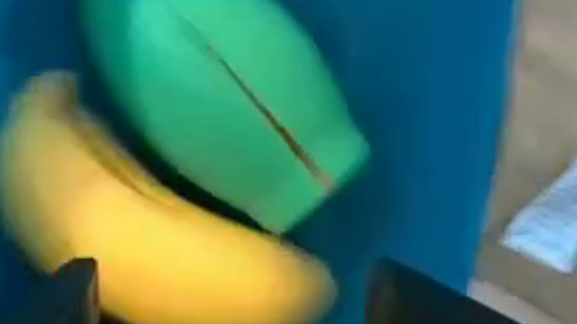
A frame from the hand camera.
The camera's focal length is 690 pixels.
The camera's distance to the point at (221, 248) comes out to 6 in.
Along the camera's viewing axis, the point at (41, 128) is 6 in out.
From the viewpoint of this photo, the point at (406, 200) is 7 in away.
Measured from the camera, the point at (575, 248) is 9 in away.
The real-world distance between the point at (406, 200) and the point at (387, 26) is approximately 2 in.
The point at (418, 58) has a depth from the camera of 7 in.
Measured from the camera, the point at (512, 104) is 9 in away.
